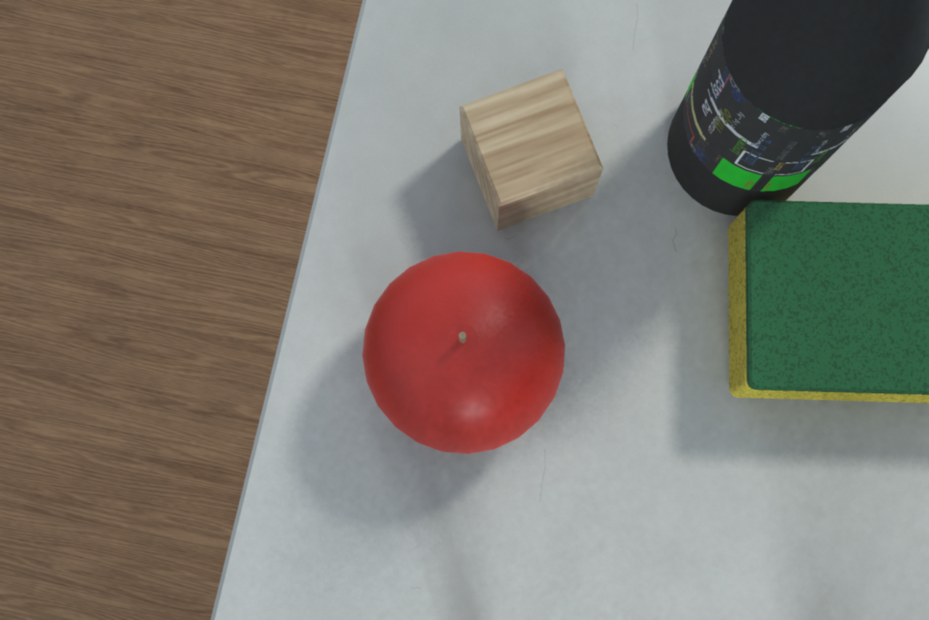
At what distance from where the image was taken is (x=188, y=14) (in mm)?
1471

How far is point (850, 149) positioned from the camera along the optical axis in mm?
501

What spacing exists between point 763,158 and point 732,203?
61 millimetres

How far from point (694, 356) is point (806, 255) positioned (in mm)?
63

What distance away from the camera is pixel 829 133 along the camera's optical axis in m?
0.387

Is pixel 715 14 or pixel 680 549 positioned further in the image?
pixel 715 14

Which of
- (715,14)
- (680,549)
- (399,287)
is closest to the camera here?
(399,287)

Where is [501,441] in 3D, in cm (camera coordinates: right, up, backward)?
(1.4, -4.9, -43.9)

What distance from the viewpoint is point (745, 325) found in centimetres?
45.8

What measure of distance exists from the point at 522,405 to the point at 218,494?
39.81 inches

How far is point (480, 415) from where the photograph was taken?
16.64 inches

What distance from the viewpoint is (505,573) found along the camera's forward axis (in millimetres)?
474

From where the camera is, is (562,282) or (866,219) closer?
(866,219)

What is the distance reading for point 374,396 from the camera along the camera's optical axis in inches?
17.44

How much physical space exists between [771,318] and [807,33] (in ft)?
0.452

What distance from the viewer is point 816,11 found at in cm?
33.4

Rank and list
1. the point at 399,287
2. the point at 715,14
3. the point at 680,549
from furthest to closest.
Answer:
the point at 715,14 → the point at 680,549 → the point at 399,287

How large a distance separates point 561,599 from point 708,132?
190mm

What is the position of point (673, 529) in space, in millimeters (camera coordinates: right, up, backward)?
(84, -88, -476)

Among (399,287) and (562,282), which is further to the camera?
(562,282)

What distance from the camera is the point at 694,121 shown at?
1.459ft

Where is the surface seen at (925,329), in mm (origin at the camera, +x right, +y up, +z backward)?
(174, -7, -449)

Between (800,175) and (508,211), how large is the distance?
0.365 ft
